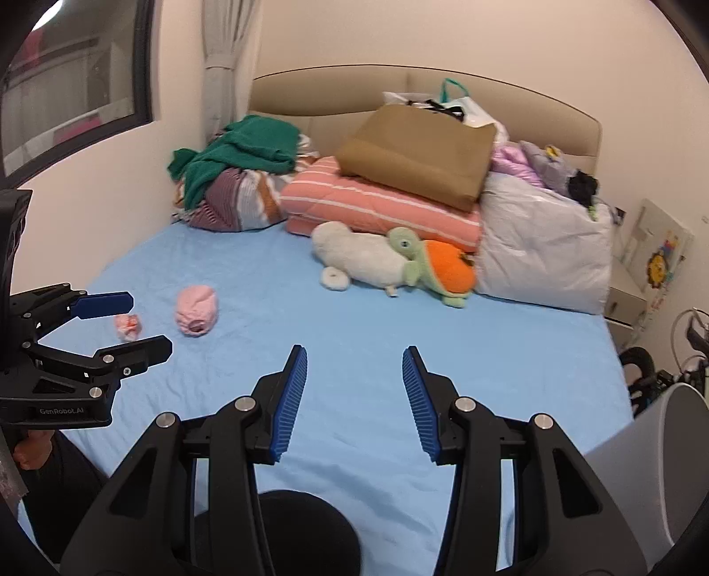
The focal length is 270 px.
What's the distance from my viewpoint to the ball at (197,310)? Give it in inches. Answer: It's 20.3 inches away.
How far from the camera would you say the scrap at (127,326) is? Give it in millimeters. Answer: Its depth is about 485 millimeters.
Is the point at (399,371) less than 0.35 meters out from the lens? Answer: No.
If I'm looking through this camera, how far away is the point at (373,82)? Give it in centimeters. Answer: 94.5 centimeters.
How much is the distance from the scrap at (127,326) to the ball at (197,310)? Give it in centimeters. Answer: 21.6 centimeters
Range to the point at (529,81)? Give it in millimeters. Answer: It's 727 millimeters away.
